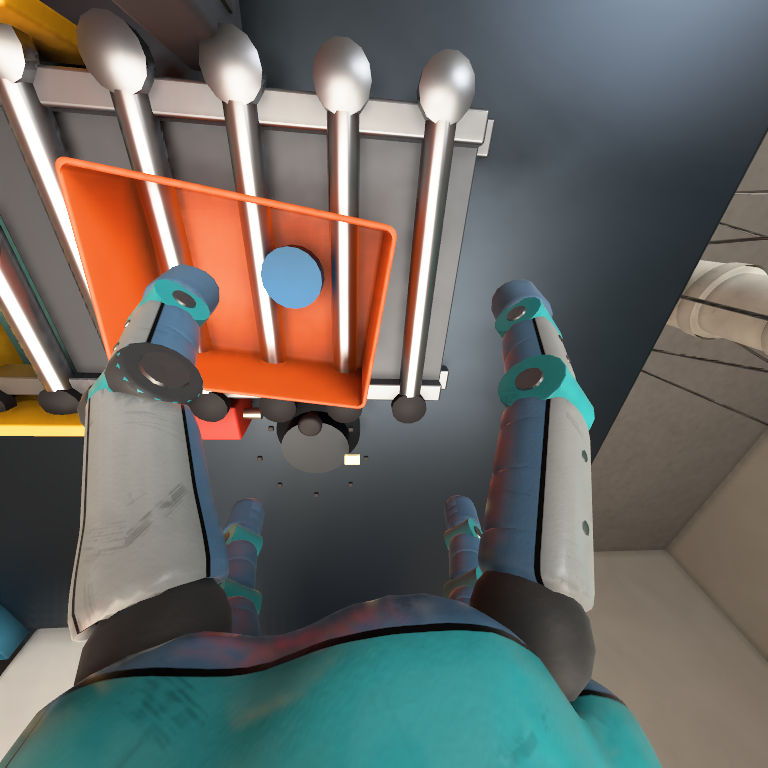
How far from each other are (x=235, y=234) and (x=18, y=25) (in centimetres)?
16.5

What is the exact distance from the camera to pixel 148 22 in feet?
0.633

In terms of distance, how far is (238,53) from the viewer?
0.687 feet

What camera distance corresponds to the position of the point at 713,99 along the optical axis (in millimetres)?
294

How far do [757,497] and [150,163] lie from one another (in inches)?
114.94

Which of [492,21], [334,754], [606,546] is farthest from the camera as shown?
[606,546]

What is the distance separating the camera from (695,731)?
4.697 ft

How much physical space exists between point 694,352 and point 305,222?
6.333ft

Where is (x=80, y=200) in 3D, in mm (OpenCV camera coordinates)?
(-206, -125, 203)

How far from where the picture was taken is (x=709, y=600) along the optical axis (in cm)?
195.5

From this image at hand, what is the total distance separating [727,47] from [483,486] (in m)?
0.581

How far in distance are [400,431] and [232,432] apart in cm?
23.7

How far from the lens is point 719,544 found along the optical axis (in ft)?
6.294

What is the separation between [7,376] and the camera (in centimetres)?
33.1

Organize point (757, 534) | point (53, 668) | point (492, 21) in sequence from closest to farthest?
point (492, 21), point (53, 668), point (757, 534)

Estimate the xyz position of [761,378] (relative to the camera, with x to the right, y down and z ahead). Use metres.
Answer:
(1.927, -0.028, 1.528)

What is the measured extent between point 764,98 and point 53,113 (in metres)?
0.648

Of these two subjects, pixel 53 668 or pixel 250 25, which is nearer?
pixel 250 25

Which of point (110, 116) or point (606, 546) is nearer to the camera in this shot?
point (110, 116)

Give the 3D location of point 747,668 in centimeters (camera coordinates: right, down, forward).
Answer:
(201.0, 157.3, 165.5)

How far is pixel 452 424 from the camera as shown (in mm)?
470

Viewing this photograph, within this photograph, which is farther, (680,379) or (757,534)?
(757,534)

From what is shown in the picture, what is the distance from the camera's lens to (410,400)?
14.29 inches
